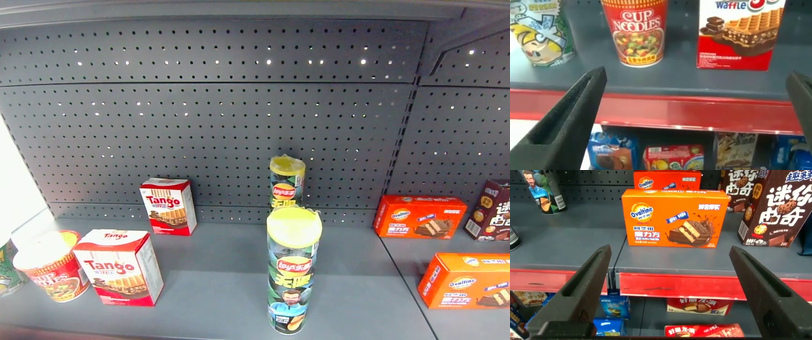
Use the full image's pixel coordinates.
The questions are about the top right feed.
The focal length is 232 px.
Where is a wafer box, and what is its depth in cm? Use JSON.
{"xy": [745, 14], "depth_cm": 26.9}
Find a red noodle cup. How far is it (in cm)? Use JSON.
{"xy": [632, 20], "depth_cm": 27.4}
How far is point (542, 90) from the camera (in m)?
0.285
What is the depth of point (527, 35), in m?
0.293
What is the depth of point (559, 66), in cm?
32.5
